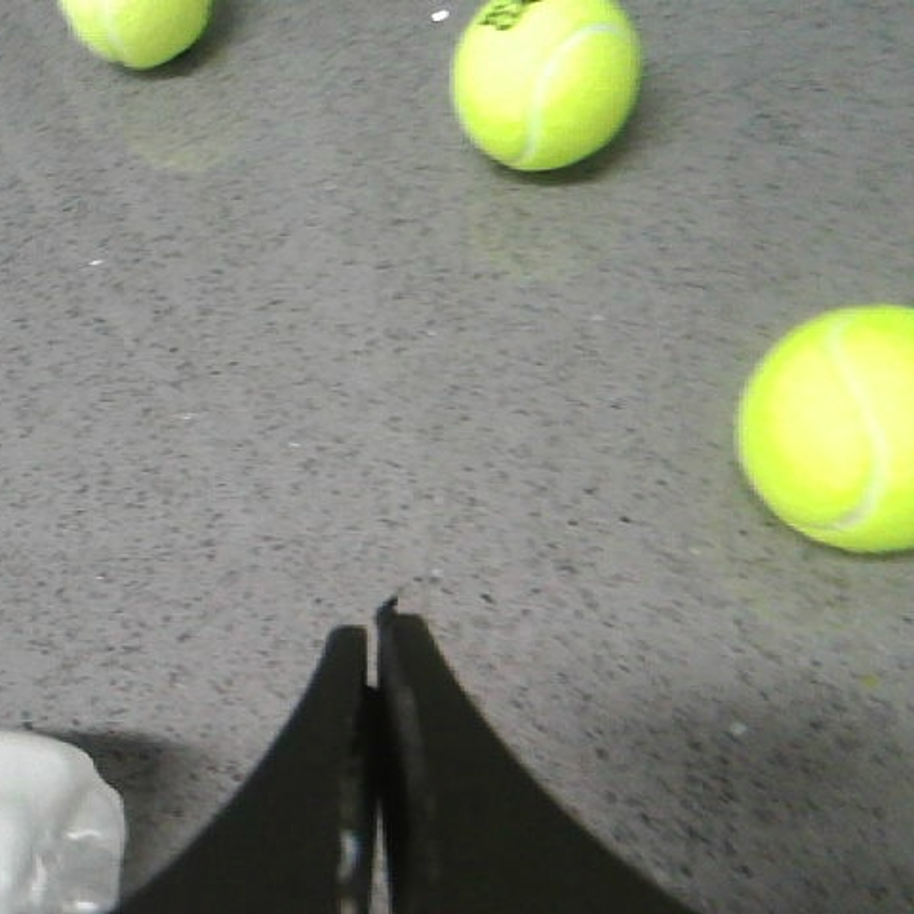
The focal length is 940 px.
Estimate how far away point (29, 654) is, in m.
0.30
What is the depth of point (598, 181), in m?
0.37
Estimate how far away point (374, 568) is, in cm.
29.6
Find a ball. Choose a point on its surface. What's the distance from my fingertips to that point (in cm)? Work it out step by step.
Where the fingertips would meet: at (385, 692), depth ≈ 11.7 cm
Ball: at (855, 419), depth ≈ 23.5 cm
Ahead = object depth − fingertip depth = 23.5 − 11.7 = 11.8 cm
Right of the fingertips ≈ 12.0 cm
Down from the fingertips ≈ -3.6 cm
Total distance = √(ahead² + right² + down²) = √(11.8² + 12.0² + (-3.6)²) = 17.2 cm
